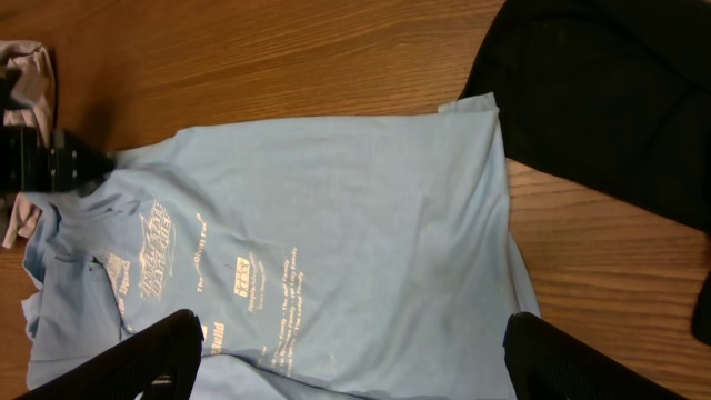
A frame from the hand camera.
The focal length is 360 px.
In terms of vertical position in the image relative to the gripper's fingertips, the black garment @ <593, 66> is further up.
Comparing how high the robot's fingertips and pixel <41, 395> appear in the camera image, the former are higher.
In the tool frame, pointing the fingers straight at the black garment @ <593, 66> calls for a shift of 17.3 centimeters to the right and 5.1 centimeters up.
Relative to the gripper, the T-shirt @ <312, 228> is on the left.
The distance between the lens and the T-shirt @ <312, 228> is 35.9 centimeters.
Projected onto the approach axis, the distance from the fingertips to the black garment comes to 20.3 centimeters.
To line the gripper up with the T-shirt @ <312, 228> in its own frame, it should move 4.1 centimeters to the left and 10.5 centimeters down.
